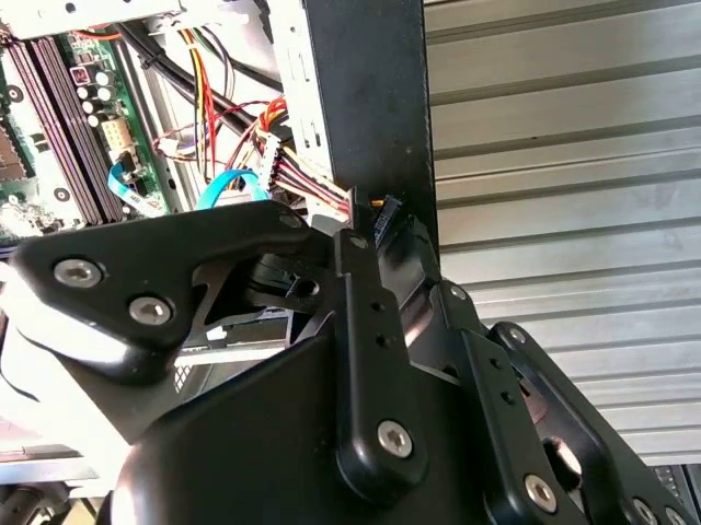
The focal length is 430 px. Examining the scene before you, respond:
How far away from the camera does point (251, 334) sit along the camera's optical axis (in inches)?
8.53

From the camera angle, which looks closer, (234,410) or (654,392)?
(234,410)

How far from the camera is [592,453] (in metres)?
0.09

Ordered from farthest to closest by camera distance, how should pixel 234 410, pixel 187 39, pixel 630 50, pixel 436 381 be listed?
pixel 630 50
pixel 187 39
pixel 436 381
pixel 234 410

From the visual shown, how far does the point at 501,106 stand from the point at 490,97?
0.034 feet

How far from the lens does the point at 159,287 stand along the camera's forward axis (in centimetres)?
7.6

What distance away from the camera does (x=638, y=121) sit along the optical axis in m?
0.31

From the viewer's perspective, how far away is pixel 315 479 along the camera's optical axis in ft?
0.20

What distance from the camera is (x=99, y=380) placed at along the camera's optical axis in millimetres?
68

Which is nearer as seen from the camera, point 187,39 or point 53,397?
point 53,397

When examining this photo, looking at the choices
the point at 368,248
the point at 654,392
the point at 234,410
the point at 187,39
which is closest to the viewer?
the point at 234,410

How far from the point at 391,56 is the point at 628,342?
0.39m

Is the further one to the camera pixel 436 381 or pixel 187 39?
pixel 187 39

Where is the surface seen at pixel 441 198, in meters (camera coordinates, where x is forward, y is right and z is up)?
(0.341, 0.073, 0.049)

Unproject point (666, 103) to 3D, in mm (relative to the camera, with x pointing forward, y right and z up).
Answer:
(300, 222, 110)

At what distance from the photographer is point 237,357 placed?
0.22 m

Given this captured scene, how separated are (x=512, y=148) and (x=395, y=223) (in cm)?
20.8

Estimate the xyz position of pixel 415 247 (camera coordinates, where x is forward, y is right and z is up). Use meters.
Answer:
(0.140, 0.021, 0.004)

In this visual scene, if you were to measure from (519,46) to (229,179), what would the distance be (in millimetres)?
220

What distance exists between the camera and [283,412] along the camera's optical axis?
69 millimetres

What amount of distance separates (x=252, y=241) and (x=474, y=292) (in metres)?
0.31

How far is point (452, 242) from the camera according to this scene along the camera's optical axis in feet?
1.18
